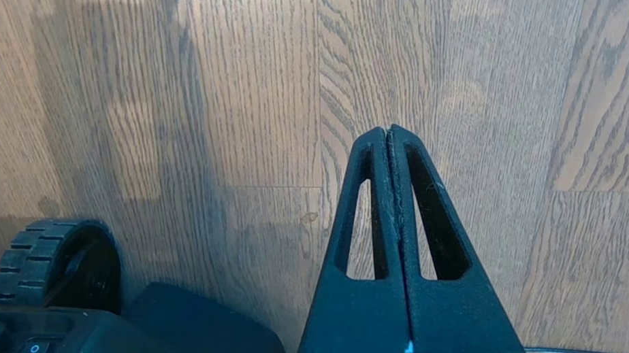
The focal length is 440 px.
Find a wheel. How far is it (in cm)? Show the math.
Position in the image: (64, 247)
Opposite edges: (0, 259), (119, 265)
Size in the image = sqrt((119 - 0)^2 + (265 - 259)^2) = 119 px
Real size: about 12.7 cm
Distance from the camera = focal length * real size / size in the image = 440 * 12.7 / 119 = 47.0 cm
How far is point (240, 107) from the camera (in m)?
0.462
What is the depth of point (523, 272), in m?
0.528
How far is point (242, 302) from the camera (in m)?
0.569
